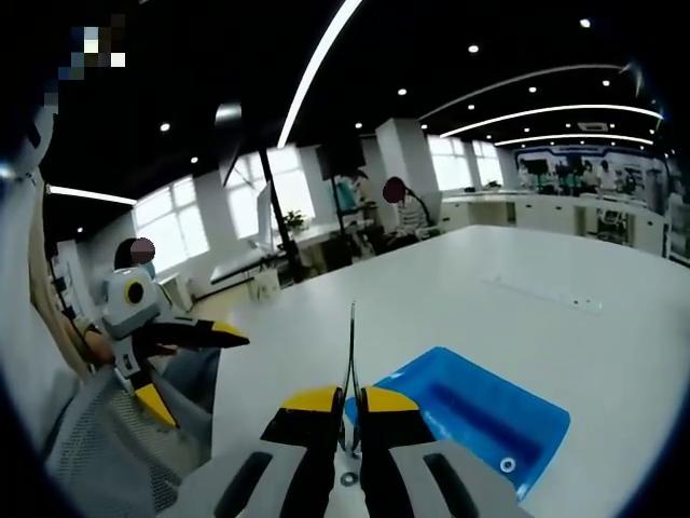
Q: Which sits closer to the camera, the surface at 508,412 or the container seen at 474,414, in this frame?
A: the surface at 508,412
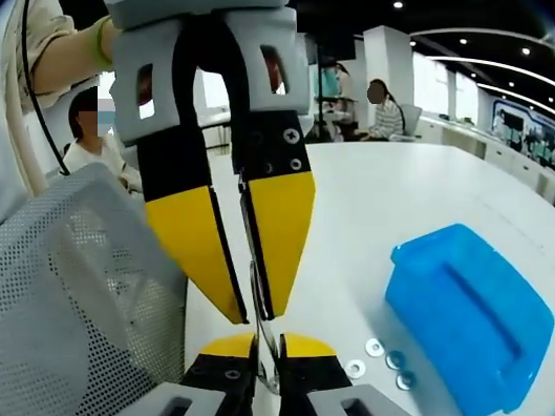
Q: Which sits closer to the camera, the surface at 261,274 or the surface at 407,67, in this frame?
A: the surface at 261,274
